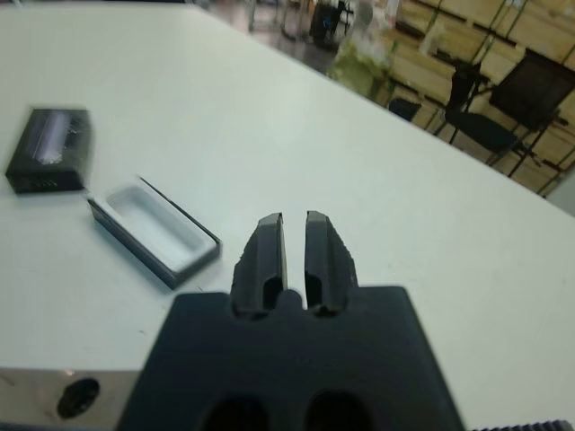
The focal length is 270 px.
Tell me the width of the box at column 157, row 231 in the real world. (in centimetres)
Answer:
5.1
